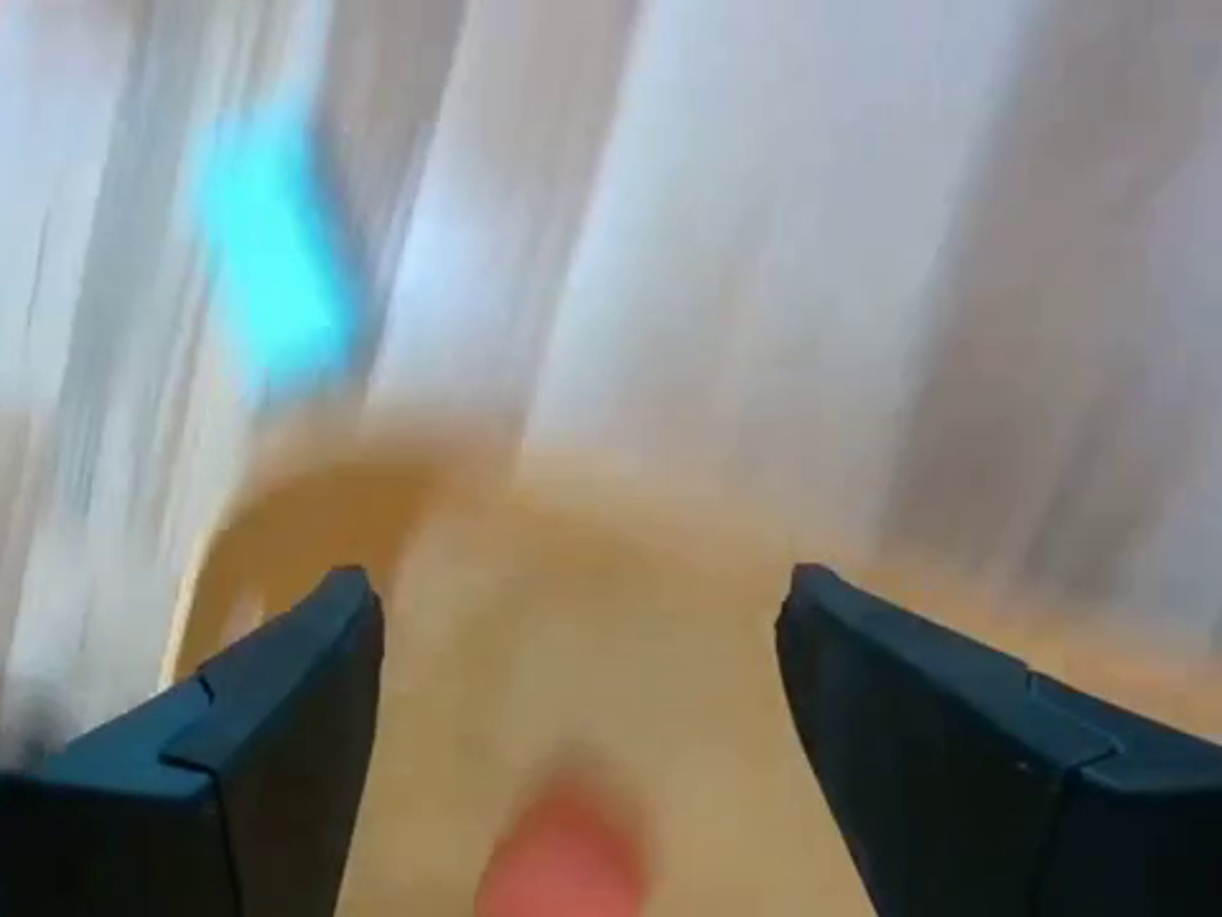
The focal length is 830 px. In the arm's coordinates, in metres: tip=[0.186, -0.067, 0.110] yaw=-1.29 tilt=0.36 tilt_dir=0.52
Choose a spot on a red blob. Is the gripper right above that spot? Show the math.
Red blob: pixel (558, 862)
Going straight down, the gripper lands at: (578, 535)
Offset right in the image ≈ -0.006 m
Offset up in the image ≈ -0.087 m
Image right, in the arm's axes = (cos(yaw), sin(yaw)) = (cos(-1.29), sin(-1.29)) = (0.277, -0.961)
Image up, in the arm's axes = (-sin(yaw), cos(yaw)) = (0.961, 0.277)
Move = offset right × image right + offset up × image up = -0.006 × (0.277, -0.961) + (-0.087) × (0.961, 0.277) = (-0.085, -0.018) m
New position = tip + move = (0.186, -0.067) + (-0.085, -0.018) = (0.101, -0.085) m
Length of the move = √((-0.085)² + (-0.018)²) = 0.087 m
Lined up (within 0.02 m)? 0.087 ≥ 0.02, so no
